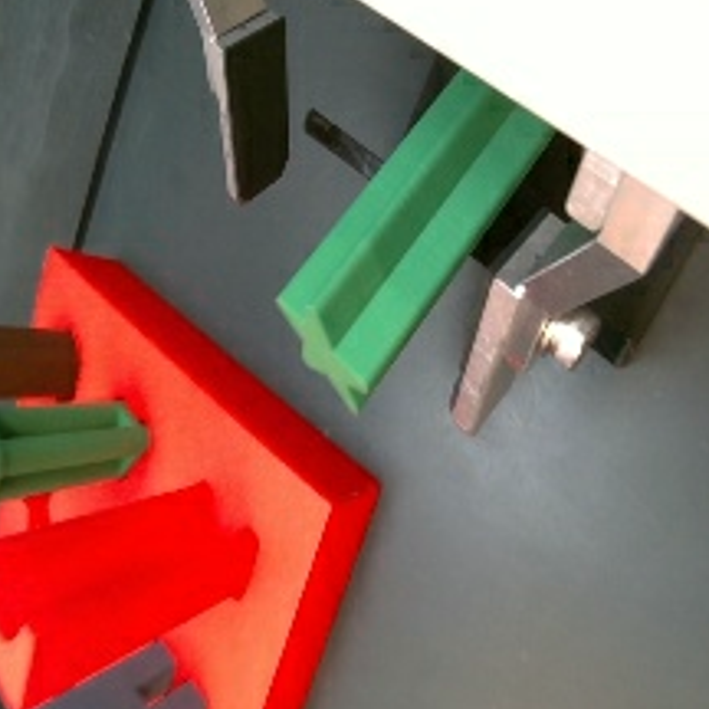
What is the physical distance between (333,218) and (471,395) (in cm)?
15.8

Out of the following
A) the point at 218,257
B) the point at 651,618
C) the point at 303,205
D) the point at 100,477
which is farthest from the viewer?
the point at 218,257

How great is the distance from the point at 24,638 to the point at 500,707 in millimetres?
189

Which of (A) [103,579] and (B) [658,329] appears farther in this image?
(B) [658,329]

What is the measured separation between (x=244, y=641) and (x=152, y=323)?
0.14 metres

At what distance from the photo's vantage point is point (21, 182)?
13.52 inches

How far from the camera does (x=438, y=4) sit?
80mm

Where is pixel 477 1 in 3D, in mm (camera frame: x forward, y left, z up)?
(76, -18, 38)

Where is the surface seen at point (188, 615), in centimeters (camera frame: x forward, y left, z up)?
(20.0, 6.7, -7.9)

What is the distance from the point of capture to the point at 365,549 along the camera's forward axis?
0.846 feet

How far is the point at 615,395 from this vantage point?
0.21 m

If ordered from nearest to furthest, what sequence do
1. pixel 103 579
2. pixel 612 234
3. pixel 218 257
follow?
1. pixel 612 234
2. pixel 103 579
3. pixel 218 257

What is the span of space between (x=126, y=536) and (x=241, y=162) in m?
0.12

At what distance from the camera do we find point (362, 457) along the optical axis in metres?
0.26

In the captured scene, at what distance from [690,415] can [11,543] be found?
0.24 m

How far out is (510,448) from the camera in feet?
0.74

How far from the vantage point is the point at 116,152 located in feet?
1.16

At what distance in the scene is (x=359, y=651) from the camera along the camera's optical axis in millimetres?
258

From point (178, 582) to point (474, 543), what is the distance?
0.13 meters

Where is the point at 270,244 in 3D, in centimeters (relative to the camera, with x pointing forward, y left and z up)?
(28.9, 4.7, 4.6)

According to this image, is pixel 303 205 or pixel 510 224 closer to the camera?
pixel 510 224

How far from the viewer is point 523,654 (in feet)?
0.73

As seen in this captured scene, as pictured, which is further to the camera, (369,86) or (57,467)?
(369,86)
